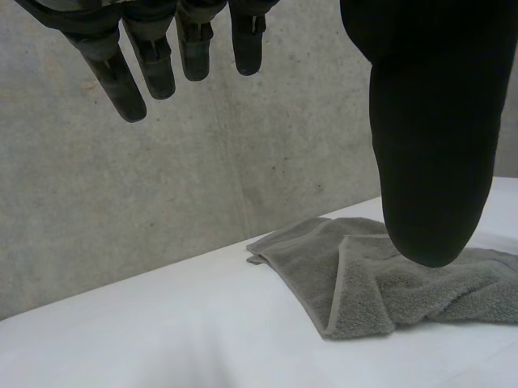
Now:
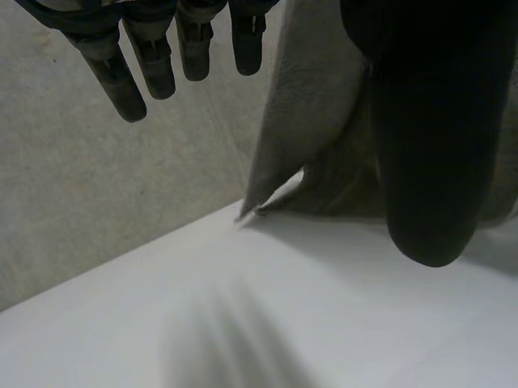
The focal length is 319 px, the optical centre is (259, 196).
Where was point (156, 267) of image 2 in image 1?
[155, 299]
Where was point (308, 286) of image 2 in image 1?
[286, 343]
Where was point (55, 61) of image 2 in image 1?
[96, 102]
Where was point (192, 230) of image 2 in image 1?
[191, 266]
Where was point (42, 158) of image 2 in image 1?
[69, 184]
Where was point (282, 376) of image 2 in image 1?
out of view
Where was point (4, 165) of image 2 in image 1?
[35, 186]
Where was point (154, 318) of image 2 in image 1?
[148, 351]
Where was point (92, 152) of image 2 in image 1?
[113, 183]
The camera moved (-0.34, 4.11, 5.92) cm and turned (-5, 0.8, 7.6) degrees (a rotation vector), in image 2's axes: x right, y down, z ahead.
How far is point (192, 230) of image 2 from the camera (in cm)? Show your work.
Same point in image 1: (191, 266)
Lens distortion: small
Corrected for the turn = (191, 266) rotated by (5, -0.8, -7.6) degrees = (195, 246)
Disparity in y = 246 − 230 = 16 px
Pixels from centre = 246 − 196 = 50 px
Depth = (focal length × move down − pixels from centre × move ahead) / disparity = (319 × 4.11 − 50 × 5.92) / 16 = (1311.09 − 296) / 16 = 1015.09 / 16 = 63.4 cm
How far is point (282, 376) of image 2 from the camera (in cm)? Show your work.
Same point in image 1: out of view, so can't triangulate
Estimated depth ≈ 22.5 cm
